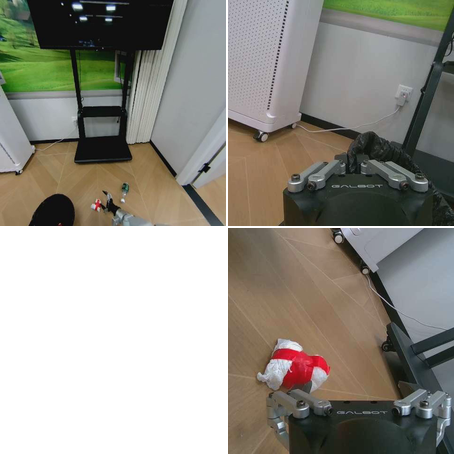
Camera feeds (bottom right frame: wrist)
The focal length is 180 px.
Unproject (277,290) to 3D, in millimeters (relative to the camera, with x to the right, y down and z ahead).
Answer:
(-121, -97, 357)

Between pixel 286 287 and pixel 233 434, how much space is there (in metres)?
0.287

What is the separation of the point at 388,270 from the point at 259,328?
4.020 ft

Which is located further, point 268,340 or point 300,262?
point 300,262

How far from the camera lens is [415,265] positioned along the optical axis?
118.3 cm

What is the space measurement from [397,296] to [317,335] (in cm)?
95.1

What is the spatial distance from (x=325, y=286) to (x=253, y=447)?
462 millimetres

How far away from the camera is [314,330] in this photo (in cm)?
39.0

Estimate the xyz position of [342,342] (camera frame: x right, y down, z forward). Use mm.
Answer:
(3, 3, 468)

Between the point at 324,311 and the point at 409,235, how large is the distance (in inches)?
33.71

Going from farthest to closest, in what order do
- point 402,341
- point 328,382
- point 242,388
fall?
point 402,341 > point 328,382 > point 242,388

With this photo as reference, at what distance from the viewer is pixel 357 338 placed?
56.8 centimetres

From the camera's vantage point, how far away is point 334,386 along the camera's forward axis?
35.2 cm

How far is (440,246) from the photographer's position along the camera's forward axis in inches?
43.99

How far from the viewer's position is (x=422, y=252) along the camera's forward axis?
118.0 cm

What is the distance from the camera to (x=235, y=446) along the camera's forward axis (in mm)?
178

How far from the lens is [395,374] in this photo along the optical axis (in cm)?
69.0

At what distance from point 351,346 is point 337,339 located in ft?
0.198

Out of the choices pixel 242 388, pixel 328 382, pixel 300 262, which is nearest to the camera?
pixel 242 388

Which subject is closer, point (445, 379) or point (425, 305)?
point (445, 379)

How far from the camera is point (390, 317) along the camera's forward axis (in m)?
1.158

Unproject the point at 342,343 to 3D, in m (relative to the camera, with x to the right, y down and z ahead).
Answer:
(0.003, 0.007, 0.463)
